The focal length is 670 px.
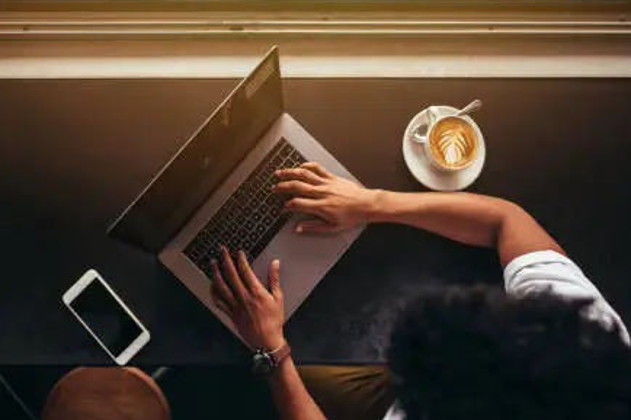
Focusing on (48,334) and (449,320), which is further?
(48,334)

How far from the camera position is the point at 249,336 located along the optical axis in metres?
1.17

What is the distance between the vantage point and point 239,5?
132 cm

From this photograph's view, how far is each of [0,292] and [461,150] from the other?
870 mm

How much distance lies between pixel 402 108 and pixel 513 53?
0.26 m

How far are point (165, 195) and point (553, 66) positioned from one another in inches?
30.7

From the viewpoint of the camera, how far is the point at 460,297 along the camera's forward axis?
1.02 meters

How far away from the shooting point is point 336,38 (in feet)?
4.27

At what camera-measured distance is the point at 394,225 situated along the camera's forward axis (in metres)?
1.24

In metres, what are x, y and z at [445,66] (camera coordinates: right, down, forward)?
(0.25, -0.28, 1.31)

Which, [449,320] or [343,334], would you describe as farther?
[343,334]

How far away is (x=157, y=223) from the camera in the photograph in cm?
112

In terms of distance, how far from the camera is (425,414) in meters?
0.96

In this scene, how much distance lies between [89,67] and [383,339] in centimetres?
75

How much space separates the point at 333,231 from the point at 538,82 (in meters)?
0.50

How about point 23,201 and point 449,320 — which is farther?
point 23,201

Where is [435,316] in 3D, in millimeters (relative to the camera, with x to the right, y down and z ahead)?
(181, 161, 1004)

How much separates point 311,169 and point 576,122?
0.52 meters

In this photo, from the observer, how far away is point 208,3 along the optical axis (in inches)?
51.6

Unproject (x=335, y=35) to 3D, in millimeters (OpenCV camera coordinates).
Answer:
(38, -337, 1295)

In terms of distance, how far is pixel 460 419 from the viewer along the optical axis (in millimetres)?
913
